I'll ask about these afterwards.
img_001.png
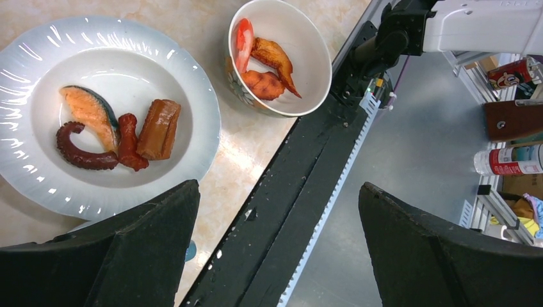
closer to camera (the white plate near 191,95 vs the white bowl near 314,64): the white plate
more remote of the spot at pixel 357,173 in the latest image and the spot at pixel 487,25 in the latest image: the spot at pixel 357,173 in the latest image
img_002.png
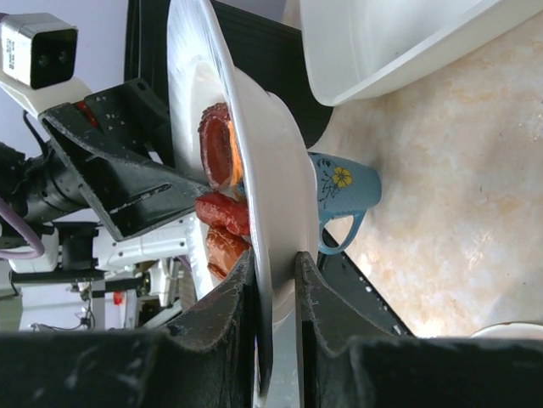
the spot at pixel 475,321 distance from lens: 332 millimetres
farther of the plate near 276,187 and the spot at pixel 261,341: the plate near 276,187
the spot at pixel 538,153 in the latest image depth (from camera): 284 millimetres
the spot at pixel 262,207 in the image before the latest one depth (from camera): 388 millimetres
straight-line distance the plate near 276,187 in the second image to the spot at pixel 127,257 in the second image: 536 millimetres
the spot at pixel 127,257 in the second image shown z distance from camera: 607 millimetres
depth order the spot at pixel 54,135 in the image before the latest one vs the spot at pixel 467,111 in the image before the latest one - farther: the spot at pixel 467,111 in the image before the latest one
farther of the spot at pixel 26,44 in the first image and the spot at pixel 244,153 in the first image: the spot at pixel 244,153 in the first image
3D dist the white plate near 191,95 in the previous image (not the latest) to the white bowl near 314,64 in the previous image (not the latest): 184 millimetres
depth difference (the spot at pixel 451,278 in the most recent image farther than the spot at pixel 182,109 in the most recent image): 121 millimetres
